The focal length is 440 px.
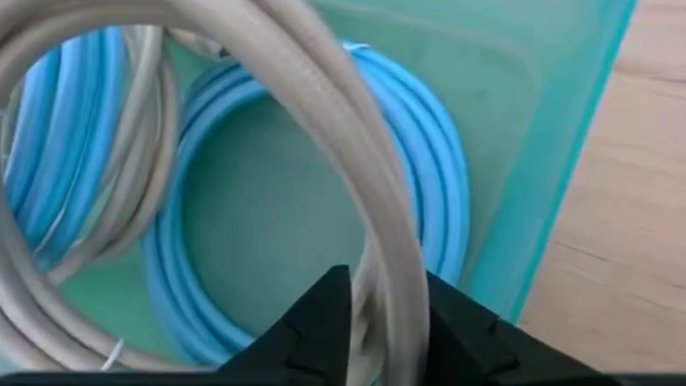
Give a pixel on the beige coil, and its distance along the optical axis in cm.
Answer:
[393,284], 7.4 cm

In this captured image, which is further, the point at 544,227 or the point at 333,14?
the point at 333,14

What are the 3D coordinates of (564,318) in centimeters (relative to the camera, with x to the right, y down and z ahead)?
(6.9, 3.9, 13.7)

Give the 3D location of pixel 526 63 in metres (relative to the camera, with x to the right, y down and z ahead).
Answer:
(0.059, -0.042, 0.144)

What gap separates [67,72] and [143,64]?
0.020m

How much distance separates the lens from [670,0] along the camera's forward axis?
13.5cm

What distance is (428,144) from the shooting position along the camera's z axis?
13.4 cm

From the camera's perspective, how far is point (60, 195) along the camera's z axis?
0.404 feet

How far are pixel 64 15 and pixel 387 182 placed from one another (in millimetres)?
71

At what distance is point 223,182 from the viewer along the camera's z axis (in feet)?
0.524

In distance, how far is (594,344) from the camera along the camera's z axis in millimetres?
135

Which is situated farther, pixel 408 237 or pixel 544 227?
pixel 544 227

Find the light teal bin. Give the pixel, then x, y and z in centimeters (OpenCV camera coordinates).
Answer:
(572, 94), at (7.1, -3.1, 13.9)

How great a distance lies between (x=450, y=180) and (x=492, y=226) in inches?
0.95

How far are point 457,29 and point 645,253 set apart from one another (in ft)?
0.300

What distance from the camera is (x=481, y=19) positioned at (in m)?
0.148

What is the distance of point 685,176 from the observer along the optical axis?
0.132m

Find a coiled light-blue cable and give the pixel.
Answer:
[431, 188]

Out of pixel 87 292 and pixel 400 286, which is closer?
pixel 400 286

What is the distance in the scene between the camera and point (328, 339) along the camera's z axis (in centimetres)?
6.7

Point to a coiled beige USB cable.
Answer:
[169, 114]
